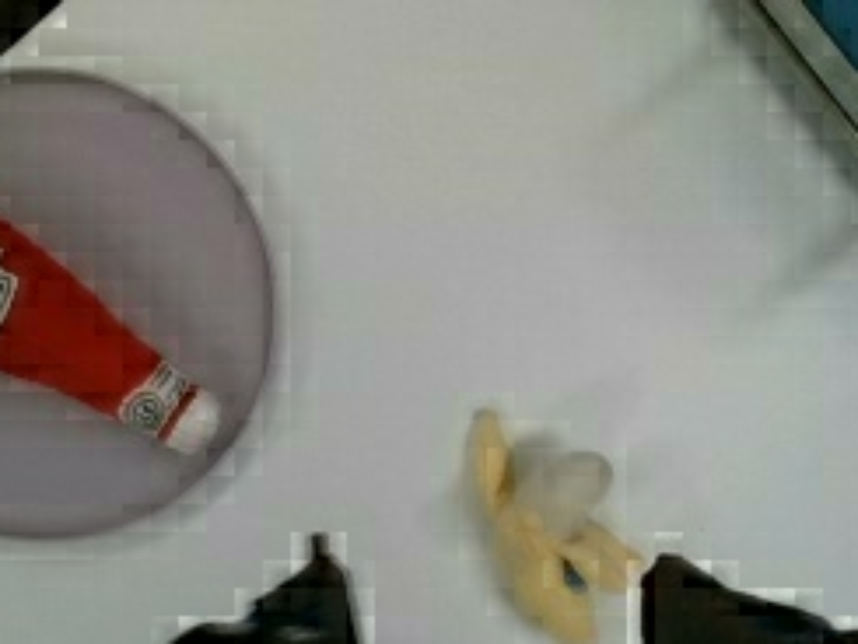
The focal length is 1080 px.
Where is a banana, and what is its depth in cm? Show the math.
Position in the image: (541, 544)
Opposite edges: (526, 440), (595, 638)
Size in pixels = √((595 − 526)² + (638 − 440)²) = 210 px
Real size ≈ 11.5 cm
Distance = focal length × real size / size in pixels = 1080 × 11.5 / 210 = 59.1 cm
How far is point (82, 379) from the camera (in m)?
0.543
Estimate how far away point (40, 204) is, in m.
0.576
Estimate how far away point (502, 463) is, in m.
0.592
